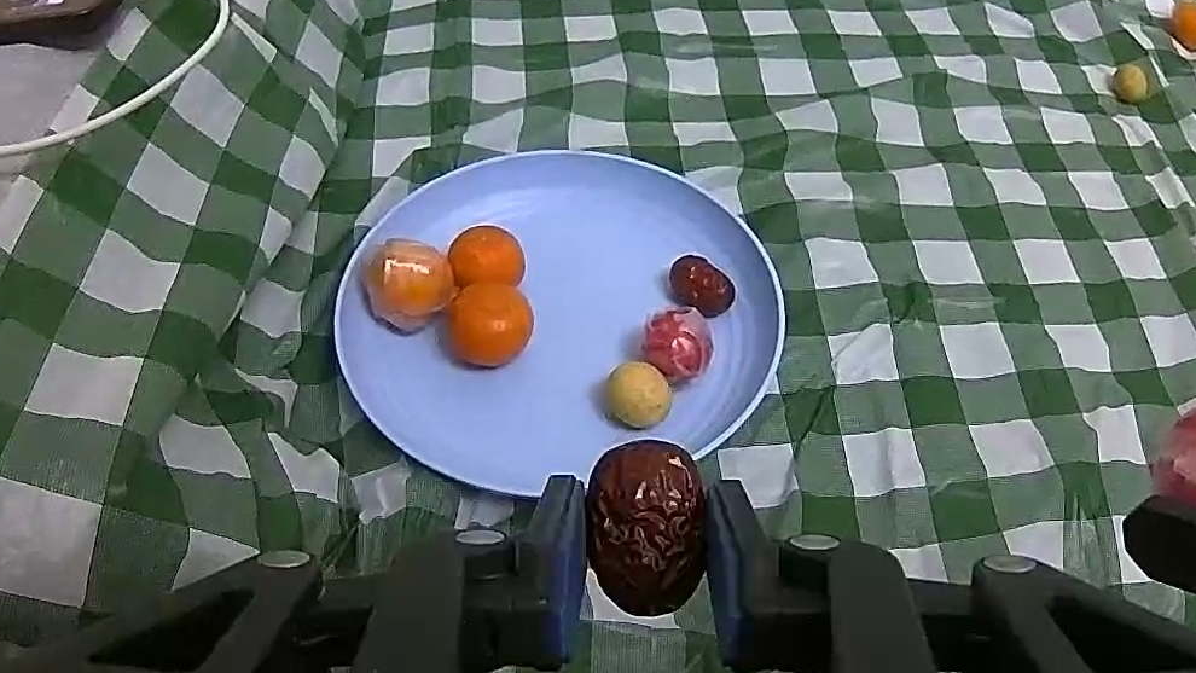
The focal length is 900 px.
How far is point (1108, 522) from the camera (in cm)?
35.2
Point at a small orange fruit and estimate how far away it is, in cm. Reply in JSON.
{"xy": [1191, 22], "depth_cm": 60.8}
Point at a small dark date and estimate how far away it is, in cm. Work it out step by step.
Position in the image: (702, 285)
Edges: (669, 269), (734, 301)
Apparent size = √((734 - 669)² + (301 - 269)²) = 72 px
Physical size ≈ 3.4 cm
Depth = focal length · physical size / apparent size = 900 · 3.4 / 72 = 42.5 cm
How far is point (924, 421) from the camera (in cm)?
39.4
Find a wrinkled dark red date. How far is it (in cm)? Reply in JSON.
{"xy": [648, 523], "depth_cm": 14.0}
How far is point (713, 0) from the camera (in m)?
0.611
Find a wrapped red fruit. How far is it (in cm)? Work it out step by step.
Position in the image: (678, 346)
Edges: (651, 317), (704, 370)
Apparent size = √((704 - 651)² + (370 - 317)²) = 75 px
Physical size ≈ 3.2 cm
Depth = focal length · physical size / apparent size = 900 · 3.2 / 75 = 38.4 cm
